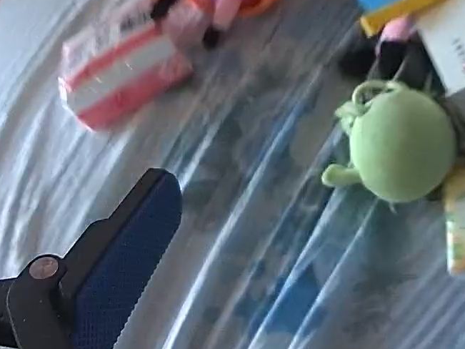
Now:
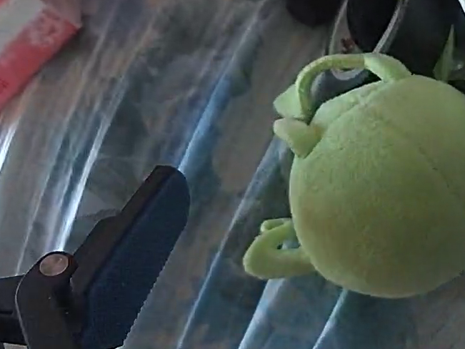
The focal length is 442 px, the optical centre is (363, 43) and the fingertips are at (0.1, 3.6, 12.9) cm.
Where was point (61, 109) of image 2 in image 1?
[174, 121]
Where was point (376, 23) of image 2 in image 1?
[392, 70]
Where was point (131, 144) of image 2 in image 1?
[231, 141]
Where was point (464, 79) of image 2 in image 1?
[436, 98]
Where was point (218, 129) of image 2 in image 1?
[294, 131]
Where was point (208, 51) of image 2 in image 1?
[286, 89]
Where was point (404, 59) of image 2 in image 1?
[407, 83]
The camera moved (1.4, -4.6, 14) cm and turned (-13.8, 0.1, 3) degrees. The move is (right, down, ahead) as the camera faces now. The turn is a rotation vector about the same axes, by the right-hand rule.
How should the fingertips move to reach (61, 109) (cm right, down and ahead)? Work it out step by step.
Same point in image 1: (174, 121)
Lens distortion: too large to triangulate
Estimated depth ≈ 20.1 cm
Right of the camera ≈ -16.7 cm
Down from the camera ≈ 3.6 cm
From the fingertips = (right, down, depth) − fingertips = (-16.7, 3.6, 20.1) − (0.1, 3.6, 12.9) = (-16.8, 0.0, 7.2) cm
Between the fingers? no
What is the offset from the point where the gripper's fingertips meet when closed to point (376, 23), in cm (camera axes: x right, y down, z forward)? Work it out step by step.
Same point in image 1: (392, 70)
Lens distortion: small
Corrected for the turn = (392, 70) rotated by (13.8, -0.1, -3) degrees = (390, -39)
Disparity in y = -39 − 23 = -62 px
Pixels from centre = -39 − 43 = -82 px
Depth = (focal length × move down − pixels from centre × move ahead) ÷ disparity = (442 × (-4.6) − (-82) × 14) ÷ (-62) = (-2033.2 − (-1148)) ÷ (-62) = -885.2 ÷ (-62) = 14.3 cm
Right of the camera = (x − centre x) × depth ÷ focal length = (376 − 363) × 14.3 ÷ 442 = 0.4 cm
Down from the camera = (y − centre y) × depth ÷ focal length = (23 − 43) × 14.3 ÷ 442 = -0.6 cm
From the fingertips = (right, down, depth) − fingertips = (0.4, -0.6, 14.3) − (0.1, 3.6, 12.9) = (0.3, -4.2, 1.4) cm
Between the fingers? no
